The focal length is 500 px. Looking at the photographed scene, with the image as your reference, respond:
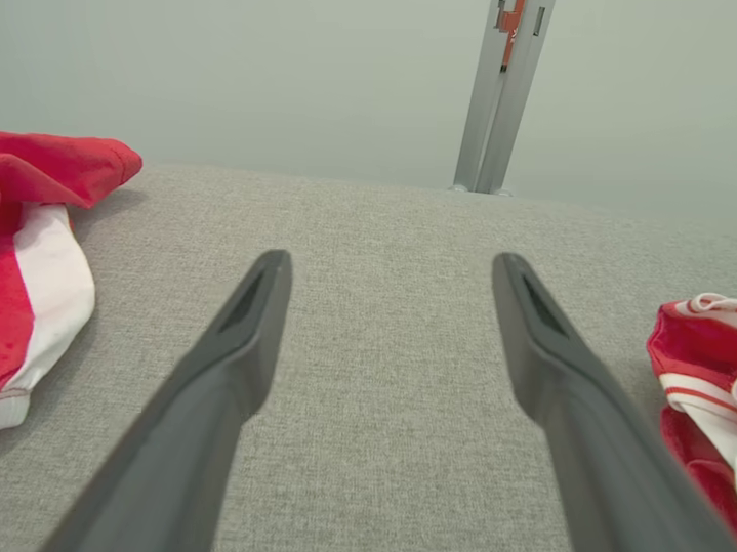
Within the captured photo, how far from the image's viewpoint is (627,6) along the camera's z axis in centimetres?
60.5

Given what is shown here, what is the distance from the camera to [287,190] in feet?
1.332

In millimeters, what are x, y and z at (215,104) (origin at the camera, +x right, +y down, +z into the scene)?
(-213, -240, 681)

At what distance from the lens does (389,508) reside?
0.199m

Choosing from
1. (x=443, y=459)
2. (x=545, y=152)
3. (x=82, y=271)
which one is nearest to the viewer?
(x=443, y=459)

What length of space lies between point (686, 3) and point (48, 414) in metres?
0.779

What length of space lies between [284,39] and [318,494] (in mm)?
590

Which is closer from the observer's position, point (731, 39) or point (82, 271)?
point (82, 271)

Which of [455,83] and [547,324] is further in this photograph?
[455,83]

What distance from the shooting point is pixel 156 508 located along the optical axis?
0.062 metres

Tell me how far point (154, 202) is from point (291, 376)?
0.201 metres

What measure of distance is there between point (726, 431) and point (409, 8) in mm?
580

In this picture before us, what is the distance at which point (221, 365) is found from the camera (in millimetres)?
78

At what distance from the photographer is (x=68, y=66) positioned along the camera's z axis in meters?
0.649

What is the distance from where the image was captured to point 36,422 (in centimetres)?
21.2

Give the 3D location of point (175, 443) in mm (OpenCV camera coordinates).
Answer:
(-26, 22, 68)

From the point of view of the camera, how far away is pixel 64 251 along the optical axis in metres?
0.275

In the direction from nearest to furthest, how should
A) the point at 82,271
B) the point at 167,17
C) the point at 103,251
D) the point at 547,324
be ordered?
the point at 547,324 < the point at 82,271 < the point at 103,251 < the point at 167,17

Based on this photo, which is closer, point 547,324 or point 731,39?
point 547,324

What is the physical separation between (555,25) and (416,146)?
0.239m

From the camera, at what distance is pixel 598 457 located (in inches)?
2.58

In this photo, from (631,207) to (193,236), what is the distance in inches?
27.44

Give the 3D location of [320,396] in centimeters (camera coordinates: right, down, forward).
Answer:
(-2.2, 5.5, 23.4)
